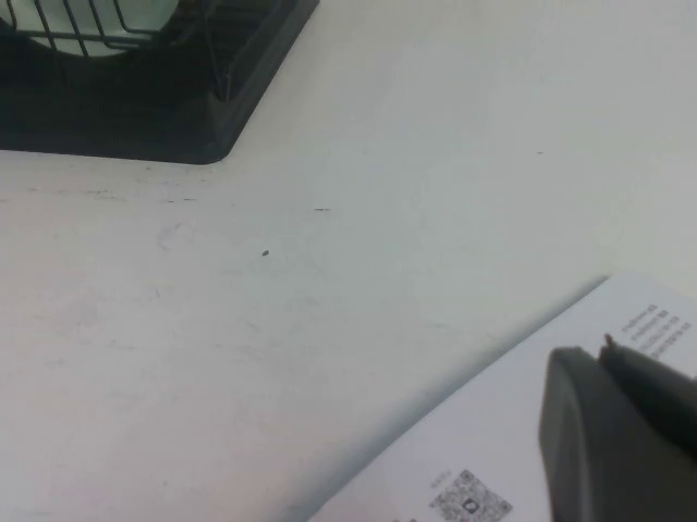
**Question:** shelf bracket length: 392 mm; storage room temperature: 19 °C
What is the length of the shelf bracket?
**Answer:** 392 mm

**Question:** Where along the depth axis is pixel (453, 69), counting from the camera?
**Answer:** 51.8 cm.

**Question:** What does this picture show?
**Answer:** It shows a light tabletop-like surface with part of a dark wire rack in one corner and a white sheet with a printed square code in another.

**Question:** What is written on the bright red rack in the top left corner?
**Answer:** The rack in the top left corner is black, not red, and no writing can be seen on it.

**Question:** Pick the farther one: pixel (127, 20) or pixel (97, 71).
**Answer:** Pixel (127, 20).

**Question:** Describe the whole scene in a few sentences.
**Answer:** A pale, slightly scuffed surface fills most of the view. A black rack holding a pale round item sits at the top left, and a white printed sheet lies at the bottom right. A dark gripper tip reaches in over the sheet.

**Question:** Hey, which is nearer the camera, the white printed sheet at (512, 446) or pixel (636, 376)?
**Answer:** Pixel (636, 376).

